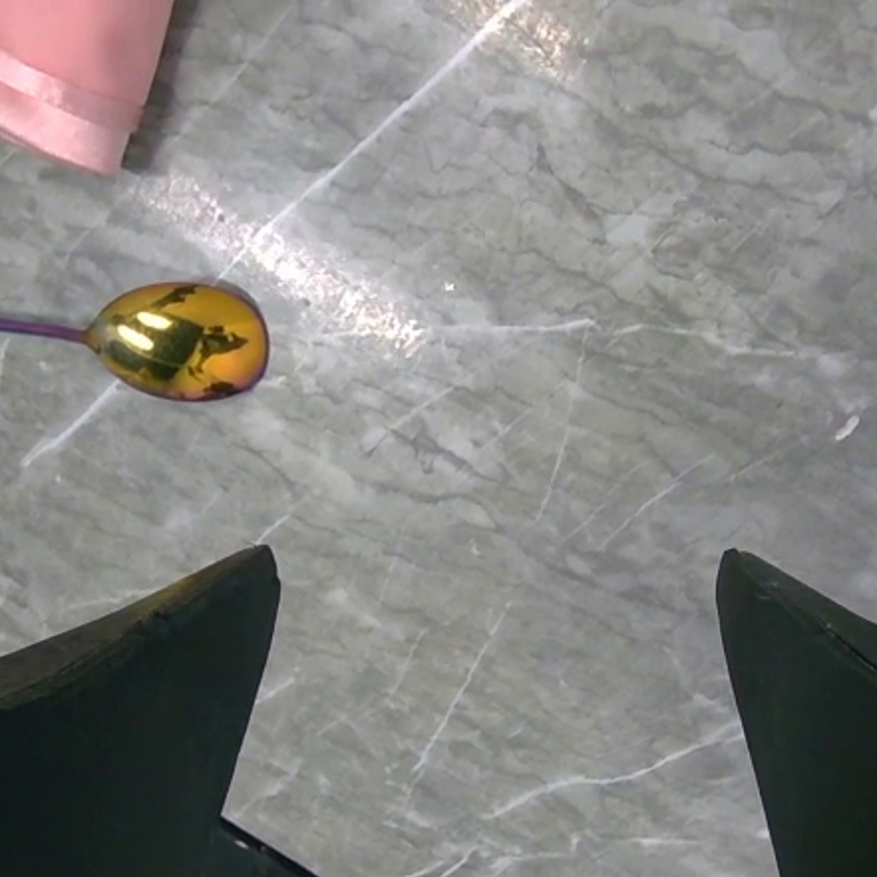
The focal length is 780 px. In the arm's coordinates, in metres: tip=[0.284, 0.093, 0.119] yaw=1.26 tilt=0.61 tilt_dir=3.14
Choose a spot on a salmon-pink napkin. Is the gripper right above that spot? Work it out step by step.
Salmon-pink napkin: at (52, 74)
Where the gripper would land: (577, 431)
Offset right in the image ≈ -0.150 m
Offset up in the image ≈ 0.105 m
Image right, in the arm's axes = (cos(yaw), sin(yaw)) = (cos(1.26), sin(1.26)) = (0.306, 0.952)
Image up, in the arm's axes = (-sin(yaw), cos(yaw)) = (-0.952, 0.306)
Move = offset right × image right + offset up × image up = -0.150 × (0.306, 0.952) + 0.105 × (-0.952, 0.306) = (-0.146, -0.111) m
Target = tip + move = (0.284, 0.093) + (-0.146, -0.111) = (0.138, -0.018) m
Length of the move = √((-0.146)² + (-0.111)²) = 0.183 m
Lined up (within 0.02 m)? 0.183 ≥ 0.02, so no
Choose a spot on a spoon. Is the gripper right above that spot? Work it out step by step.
Spoon: at (175, 339)
Where the gripper would land: (577, 431)
Offset right in the image ≈ -0.129 m
Offset up in the image ≈ 0.028 m
Image right, in the arm's axes = (cos(yaw), sin(yaw)) = (cos(1.26), sin(1.26)) = (0.306, 0.952)
Image up, in the arm's axes = (-sin(yaw), cos(yaw)) = (-0.952, 0.306)
Move = offset right × image right + offset up × image up = -0.129 × (0.306, 0.952) + 0.028 × (-0.952, 0.306) = (-0.066, -0.114) m
Target = tip + move = (0.284, 0.093) + (-0.066, -0.114) = (0.218, -0.021) m
Length of the move = √((-0.066)² + (-0.114)²) = 0.132 m
Lined up (within 0.02 m)? 0.132 ≥ 0.02, so no
